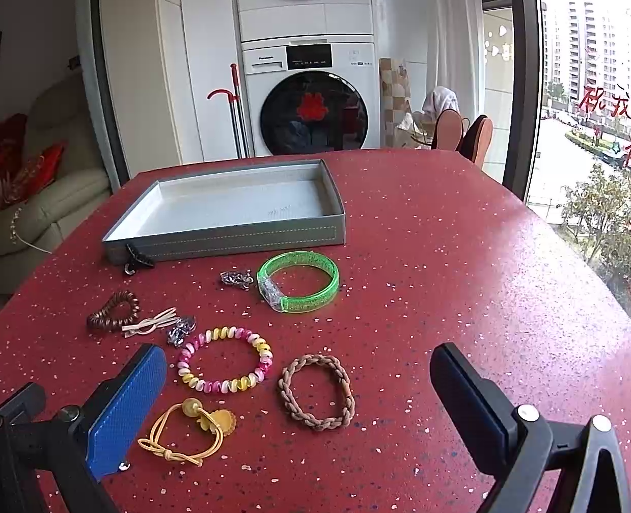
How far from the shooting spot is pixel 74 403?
6.89 inches

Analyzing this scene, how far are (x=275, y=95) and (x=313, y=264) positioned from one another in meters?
1.22

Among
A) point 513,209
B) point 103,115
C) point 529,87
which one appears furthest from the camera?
point 103,115

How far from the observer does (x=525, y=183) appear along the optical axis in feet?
3.43

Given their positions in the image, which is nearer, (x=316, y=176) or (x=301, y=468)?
(x=301, y=468)

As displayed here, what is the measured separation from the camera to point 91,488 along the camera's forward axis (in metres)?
0.04

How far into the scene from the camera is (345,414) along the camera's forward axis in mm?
175

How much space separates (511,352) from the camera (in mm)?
208

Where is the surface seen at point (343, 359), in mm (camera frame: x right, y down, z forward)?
(21, 76, 221)

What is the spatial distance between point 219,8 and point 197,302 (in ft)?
4.66

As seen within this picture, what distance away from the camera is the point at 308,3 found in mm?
1037

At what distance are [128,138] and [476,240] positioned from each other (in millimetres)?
1295

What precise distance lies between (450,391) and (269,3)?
1502 mm

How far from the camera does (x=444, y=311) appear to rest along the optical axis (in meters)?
0.25

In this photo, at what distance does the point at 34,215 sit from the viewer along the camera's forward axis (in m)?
0.77

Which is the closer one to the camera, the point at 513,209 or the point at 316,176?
the point at 513,209

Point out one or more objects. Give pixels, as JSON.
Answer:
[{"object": "brown braided band", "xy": [317, 391]}, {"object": "yellow hair tie", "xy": [188, 429]}]

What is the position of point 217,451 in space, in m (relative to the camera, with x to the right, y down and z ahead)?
(-0.059, 0.121, 0.161)
